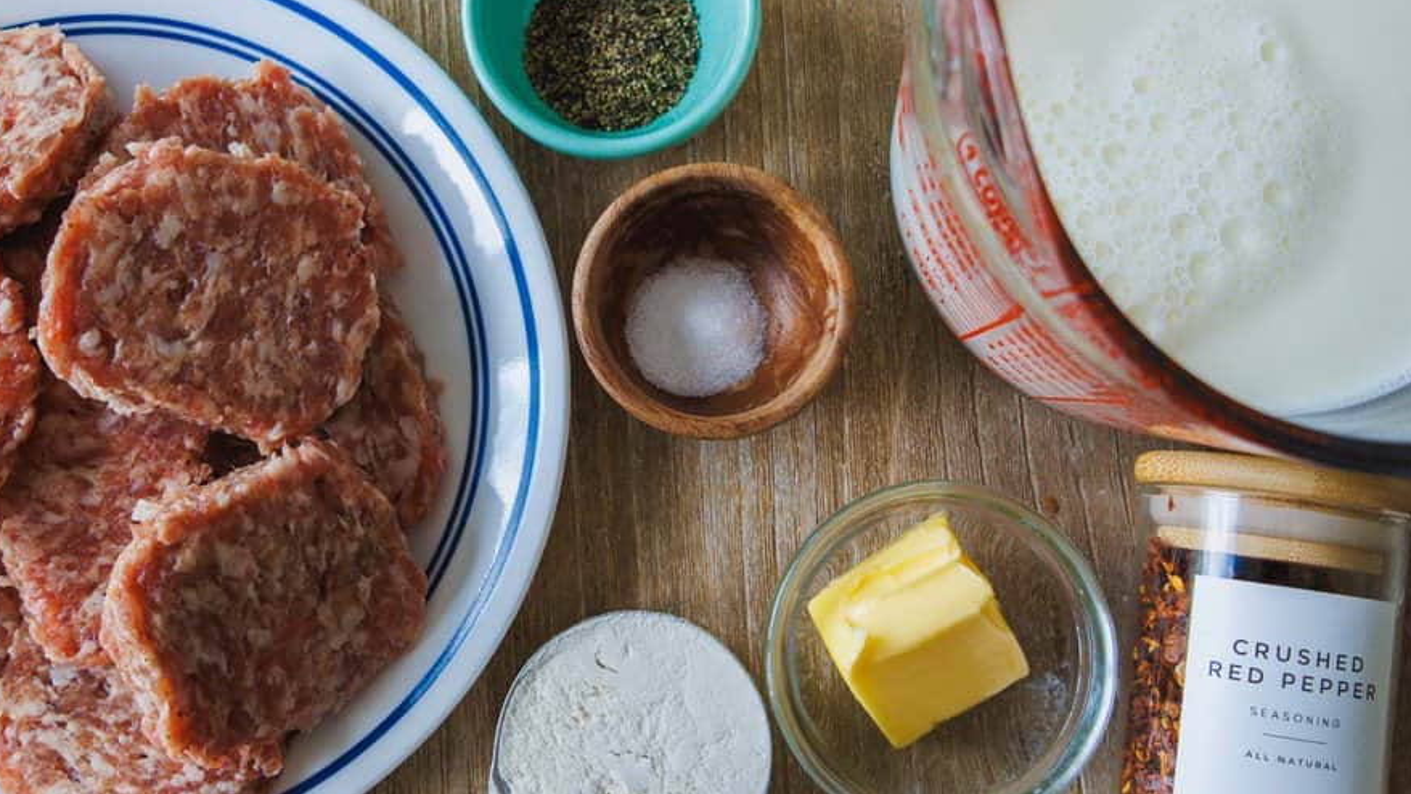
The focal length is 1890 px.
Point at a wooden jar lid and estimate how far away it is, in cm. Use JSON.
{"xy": [1278, 478], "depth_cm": 37.8}
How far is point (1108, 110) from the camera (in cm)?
34.0
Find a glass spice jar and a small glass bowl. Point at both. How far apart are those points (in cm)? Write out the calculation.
Glass spice jar: pixel (1267, 659), depth: about 37.3 cm
Small glass bowl: pixel (982, 736), depth: about 40.5 cm
Gap in the image plane: about 5.4 cm
Depth gap = 40.5 - 37.3 = 3.2 cm
Straight-line distance = sqrt(gap in the image plane^2 + depth gap^2) = sqrt(5.4^2 + 3.2^2) = 6.3 cm
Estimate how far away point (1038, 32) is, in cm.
34.0
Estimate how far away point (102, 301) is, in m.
0.367
